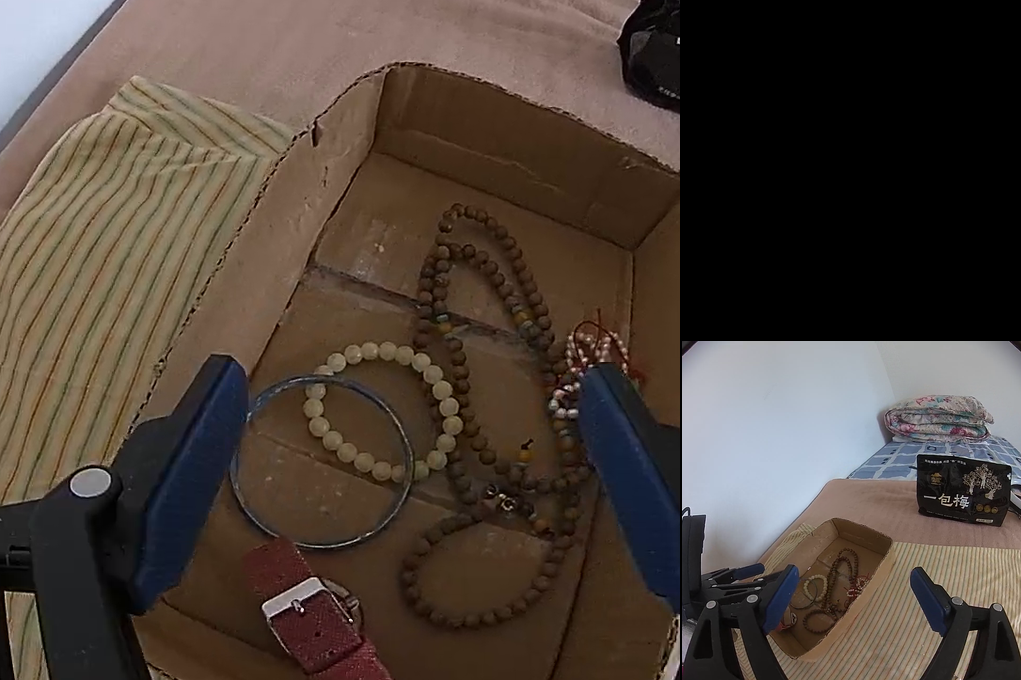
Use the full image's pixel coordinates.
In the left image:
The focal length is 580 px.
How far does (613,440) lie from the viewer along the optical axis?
0.095m

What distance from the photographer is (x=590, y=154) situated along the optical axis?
245mm

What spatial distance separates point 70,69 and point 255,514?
29.5 centimetres

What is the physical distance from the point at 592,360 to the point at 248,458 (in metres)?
0.154

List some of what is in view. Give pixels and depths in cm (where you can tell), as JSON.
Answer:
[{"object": "blue bangle", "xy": [255, 510]}, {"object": "small pink-and-red bead bracelet", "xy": [570, 371]}, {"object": "long brown bead necklace", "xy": [480, 340]}, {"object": "cream bead bracelet", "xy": [353, 455]}, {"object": "red watch strap", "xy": [327, 635], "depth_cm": 14.7}, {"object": "shallow cardboard box", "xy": [673, 265], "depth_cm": 23.2}]

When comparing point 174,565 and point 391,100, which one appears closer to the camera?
point 174,565

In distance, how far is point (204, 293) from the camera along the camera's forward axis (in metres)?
0.187

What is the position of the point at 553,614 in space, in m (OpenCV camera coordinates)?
(0.078, 0.113, 0.201)

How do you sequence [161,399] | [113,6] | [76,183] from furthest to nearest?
[113,6] > [76,183] > [161,399]

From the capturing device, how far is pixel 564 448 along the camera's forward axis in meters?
0.230

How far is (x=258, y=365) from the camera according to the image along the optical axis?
242 mm

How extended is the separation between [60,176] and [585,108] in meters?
0.331

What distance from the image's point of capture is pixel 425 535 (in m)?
0.213

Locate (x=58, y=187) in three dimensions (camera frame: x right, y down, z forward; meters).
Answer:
(-0.152, -0.073, 0.277)

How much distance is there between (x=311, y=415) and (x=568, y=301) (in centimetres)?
13.3

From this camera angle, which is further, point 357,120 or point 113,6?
point 113,6

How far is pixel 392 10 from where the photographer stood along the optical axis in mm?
372

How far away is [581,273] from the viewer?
27.1 cm
